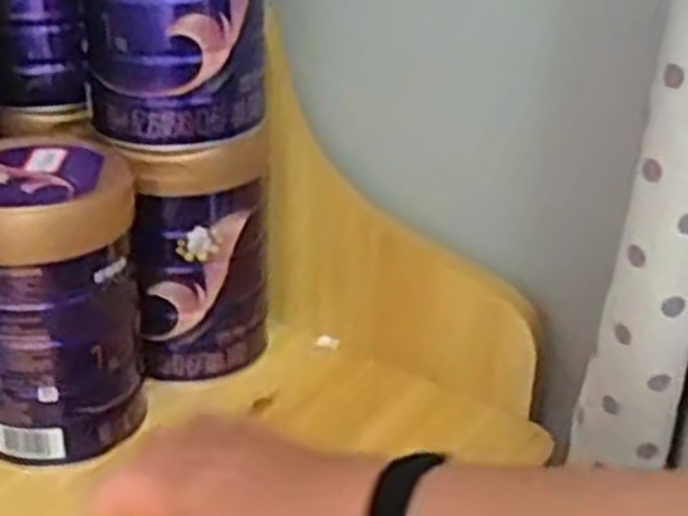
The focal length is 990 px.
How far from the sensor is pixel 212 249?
0.69 metres

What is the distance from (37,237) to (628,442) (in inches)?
13.68

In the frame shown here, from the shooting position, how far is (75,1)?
0.69 metres

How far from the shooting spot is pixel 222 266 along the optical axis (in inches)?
27.81

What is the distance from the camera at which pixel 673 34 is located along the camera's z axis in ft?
1.50

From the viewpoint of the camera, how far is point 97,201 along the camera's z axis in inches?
23.15

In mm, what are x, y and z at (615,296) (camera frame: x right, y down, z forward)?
(135, 20, 529)

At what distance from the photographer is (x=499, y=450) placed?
2.326 feet

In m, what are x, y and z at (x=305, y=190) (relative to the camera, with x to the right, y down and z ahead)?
(-0.032, -0.053, 0.782)

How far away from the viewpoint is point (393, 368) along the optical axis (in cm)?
77.6

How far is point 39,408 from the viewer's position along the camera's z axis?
0.62m

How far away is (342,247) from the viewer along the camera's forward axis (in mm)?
776

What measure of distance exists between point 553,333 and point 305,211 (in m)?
0.21

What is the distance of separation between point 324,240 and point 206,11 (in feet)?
0.76

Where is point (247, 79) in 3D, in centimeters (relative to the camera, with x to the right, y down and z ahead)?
(-6.7, -12.1, 66.7)

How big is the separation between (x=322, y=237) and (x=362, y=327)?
7.7 cm
